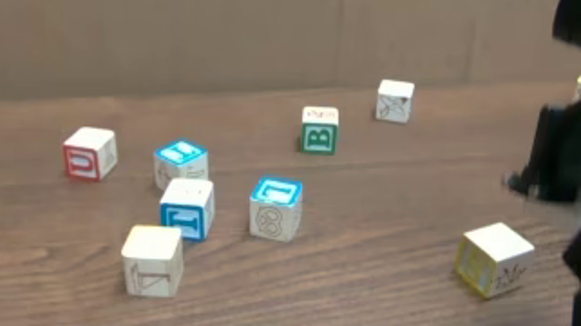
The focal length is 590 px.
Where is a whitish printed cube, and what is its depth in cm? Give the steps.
Location: (495, 256)
Edges: (465, 235), (520, 281)
Span in pixels = √((520 - 465)² + (281 - 235)²) = 72 px
Physical span ≈ 4.3 cm
Depth = focal length · physical span / span in pixels = 590 · 4.3 / 72 = 35.2 cm
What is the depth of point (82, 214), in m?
0.428
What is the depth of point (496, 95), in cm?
62.8
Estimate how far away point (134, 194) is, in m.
0.451
